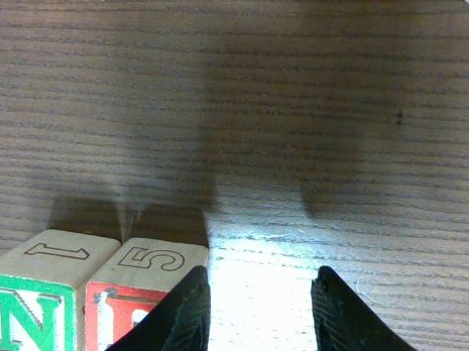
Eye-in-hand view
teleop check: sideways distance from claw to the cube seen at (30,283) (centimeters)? Left 6.3 cm
